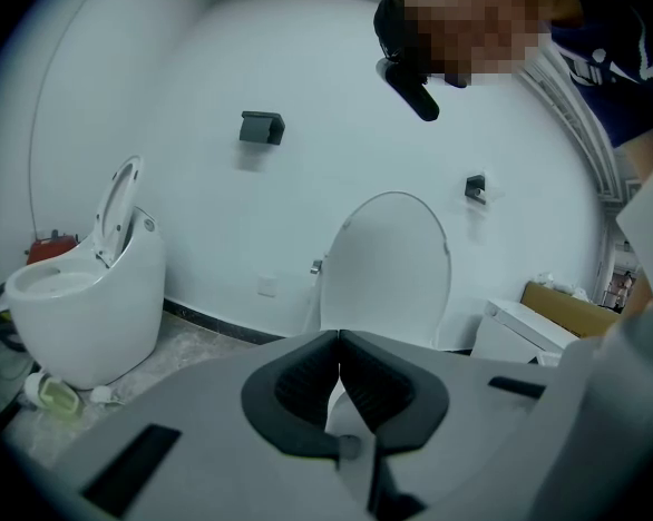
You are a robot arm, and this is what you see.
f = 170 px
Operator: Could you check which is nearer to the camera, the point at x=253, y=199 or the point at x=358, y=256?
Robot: point at x=358, y=256
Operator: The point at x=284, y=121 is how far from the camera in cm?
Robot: 67.6
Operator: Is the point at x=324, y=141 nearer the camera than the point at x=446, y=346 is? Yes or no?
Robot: Yes
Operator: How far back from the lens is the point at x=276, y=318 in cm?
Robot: 87.4
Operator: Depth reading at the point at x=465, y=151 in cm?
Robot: 68.2
